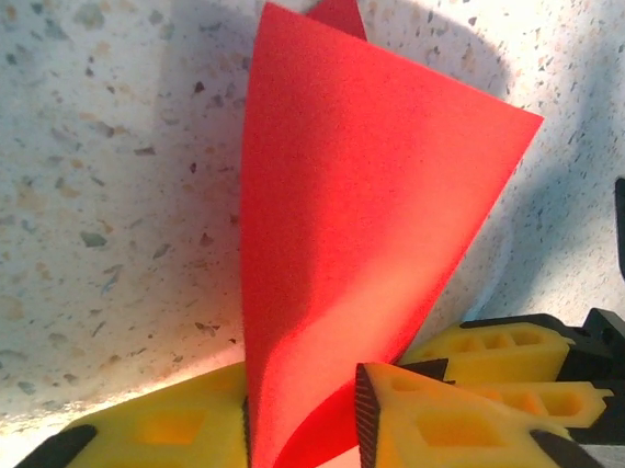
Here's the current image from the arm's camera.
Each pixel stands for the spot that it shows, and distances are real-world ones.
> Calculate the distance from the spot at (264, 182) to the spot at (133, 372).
5 centimetres
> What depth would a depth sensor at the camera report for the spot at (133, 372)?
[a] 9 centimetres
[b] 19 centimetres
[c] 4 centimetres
[a] 9 centimetres
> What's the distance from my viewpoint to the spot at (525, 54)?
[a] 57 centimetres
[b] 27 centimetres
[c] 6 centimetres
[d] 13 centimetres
[d] 13 centimetres
